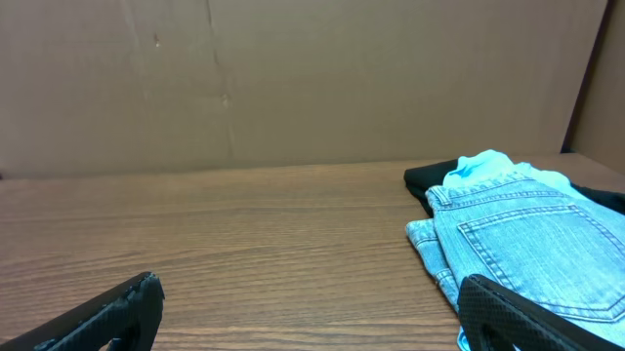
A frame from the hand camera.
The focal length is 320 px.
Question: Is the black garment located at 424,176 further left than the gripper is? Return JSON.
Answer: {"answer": false}

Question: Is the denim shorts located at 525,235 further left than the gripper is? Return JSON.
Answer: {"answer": false}

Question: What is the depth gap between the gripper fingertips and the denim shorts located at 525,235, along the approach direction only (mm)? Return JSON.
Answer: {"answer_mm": 196}

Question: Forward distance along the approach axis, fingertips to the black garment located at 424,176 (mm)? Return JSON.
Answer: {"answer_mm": 378}

